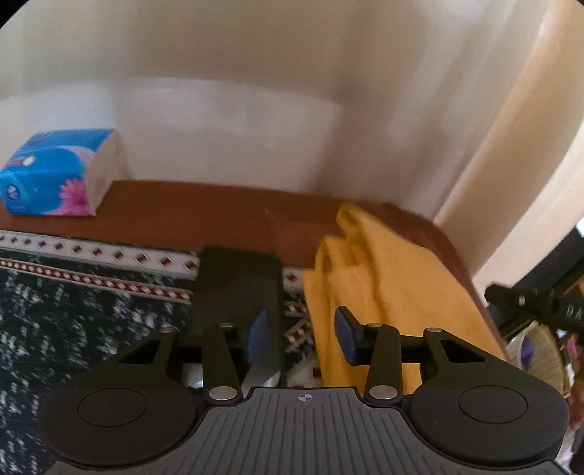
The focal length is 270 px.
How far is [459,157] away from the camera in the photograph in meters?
0.400

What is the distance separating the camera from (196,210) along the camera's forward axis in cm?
29.0

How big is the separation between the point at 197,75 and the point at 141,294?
0.839 ft

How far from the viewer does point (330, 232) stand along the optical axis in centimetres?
34.3

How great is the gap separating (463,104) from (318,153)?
0.249 metres

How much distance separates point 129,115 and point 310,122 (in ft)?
0.803

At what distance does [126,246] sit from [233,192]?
0.152 metres

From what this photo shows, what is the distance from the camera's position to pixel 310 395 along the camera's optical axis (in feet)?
0.199

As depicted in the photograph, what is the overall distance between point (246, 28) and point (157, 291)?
0.969 feet

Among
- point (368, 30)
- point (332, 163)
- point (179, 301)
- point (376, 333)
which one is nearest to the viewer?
point (376, 333)

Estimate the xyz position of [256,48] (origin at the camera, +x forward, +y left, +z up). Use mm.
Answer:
(255, 54, 234)

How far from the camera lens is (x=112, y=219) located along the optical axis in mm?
241

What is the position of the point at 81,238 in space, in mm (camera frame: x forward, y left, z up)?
(211, 225, 10)

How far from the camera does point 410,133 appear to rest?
0.367m

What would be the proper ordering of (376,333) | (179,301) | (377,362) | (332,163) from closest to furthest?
(377,362) → (376,333) → (179,301) → (332,163)

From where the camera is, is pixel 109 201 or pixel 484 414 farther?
pixel 109 201

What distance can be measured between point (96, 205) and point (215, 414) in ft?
0.992

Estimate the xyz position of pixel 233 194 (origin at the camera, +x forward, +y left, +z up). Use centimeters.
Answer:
(33.1, 8.7, 6.7)

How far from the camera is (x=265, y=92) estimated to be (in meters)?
0.299

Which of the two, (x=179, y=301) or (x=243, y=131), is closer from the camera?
(x=179, y=301)

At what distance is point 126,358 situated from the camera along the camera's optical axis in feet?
0.230

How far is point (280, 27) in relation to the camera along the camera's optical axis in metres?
0.239

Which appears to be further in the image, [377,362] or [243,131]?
[243,131]
